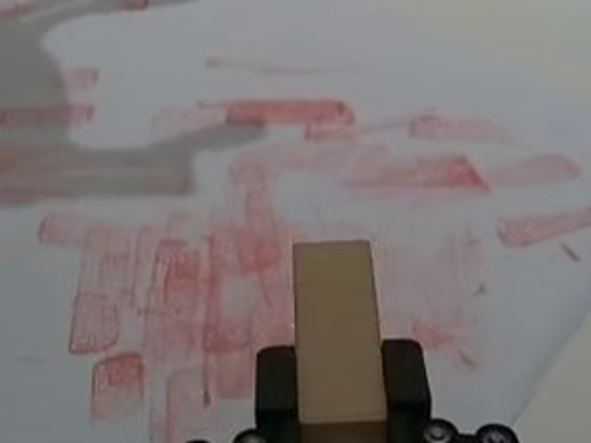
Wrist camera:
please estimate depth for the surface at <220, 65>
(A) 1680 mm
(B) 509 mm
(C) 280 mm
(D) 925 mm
C

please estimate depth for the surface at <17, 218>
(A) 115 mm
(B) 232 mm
B

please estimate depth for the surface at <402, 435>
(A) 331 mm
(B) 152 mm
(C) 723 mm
B

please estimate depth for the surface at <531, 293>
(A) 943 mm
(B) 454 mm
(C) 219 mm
C

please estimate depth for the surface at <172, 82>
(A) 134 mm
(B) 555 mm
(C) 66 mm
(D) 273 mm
D

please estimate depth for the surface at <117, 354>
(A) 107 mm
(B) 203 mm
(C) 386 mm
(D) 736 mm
B

